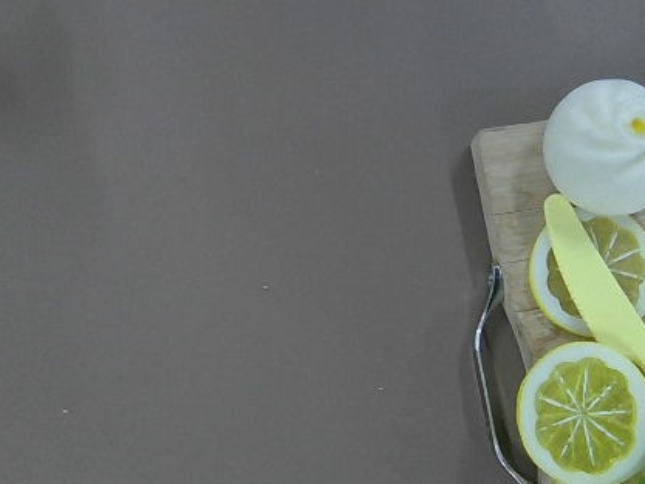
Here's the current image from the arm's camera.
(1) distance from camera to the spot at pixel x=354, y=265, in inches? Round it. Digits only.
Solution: 13
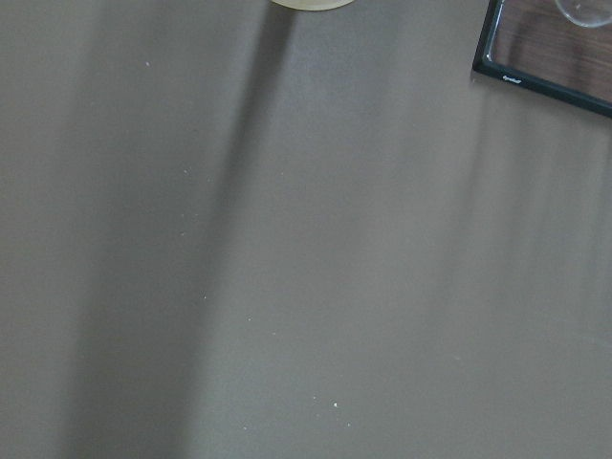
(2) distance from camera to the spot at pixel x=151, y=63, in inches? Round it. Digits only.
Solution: 14
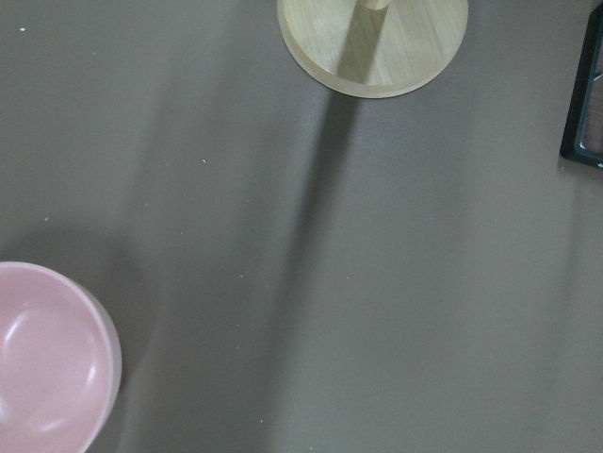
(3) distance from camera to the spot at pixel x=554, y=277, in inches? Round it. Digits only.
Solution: 13
